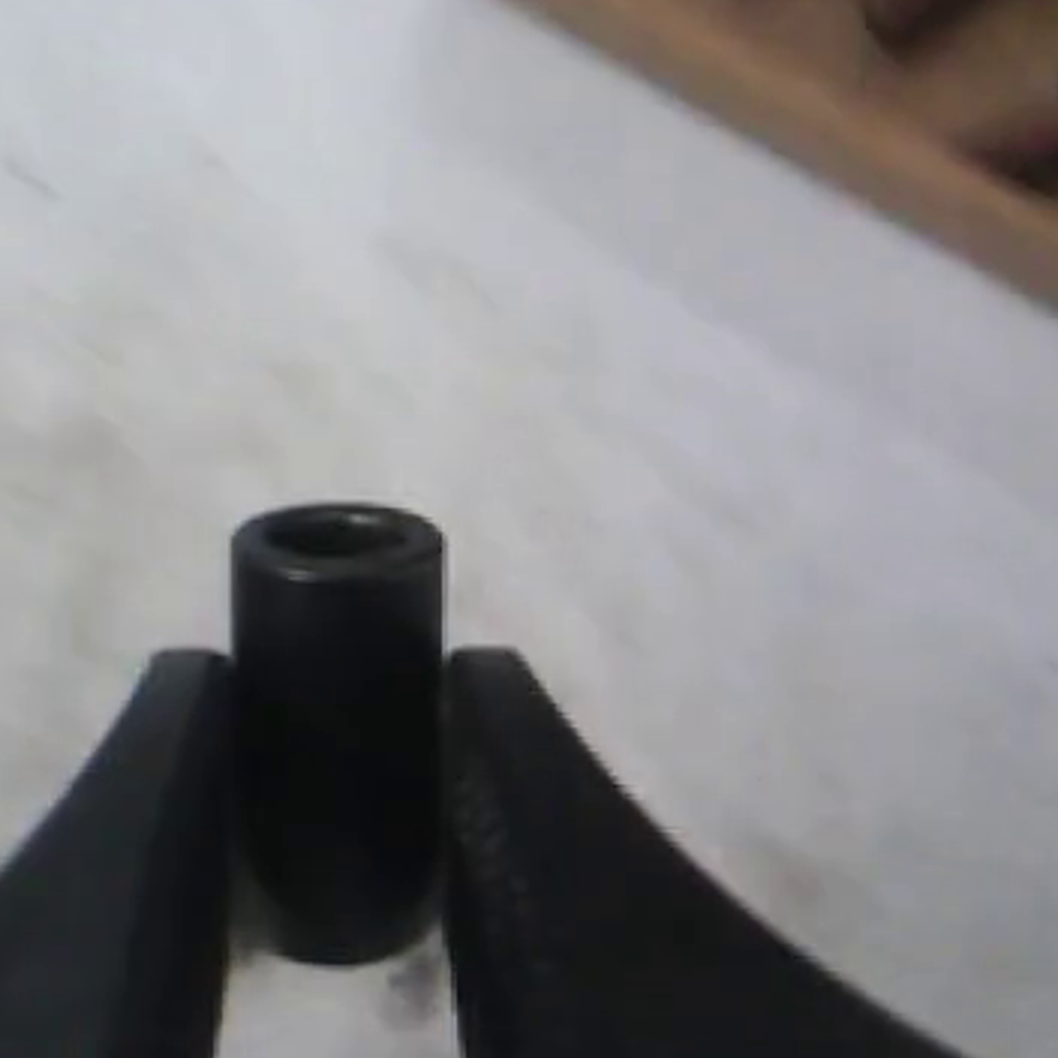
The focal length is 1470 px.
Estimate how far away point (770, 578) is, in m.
0.283
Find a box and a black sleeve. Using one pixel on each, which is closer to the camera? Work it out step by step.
Box: at (816, 115), depth ≈ 27.4 cm
Black sleeve: at (338, 731), depth ≈ 10.8 cm
Comparison: 10.8 < 27.4
Answer: black sleeve
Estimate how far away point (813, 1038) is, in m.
0.067
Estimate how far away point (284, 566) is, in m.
0.110
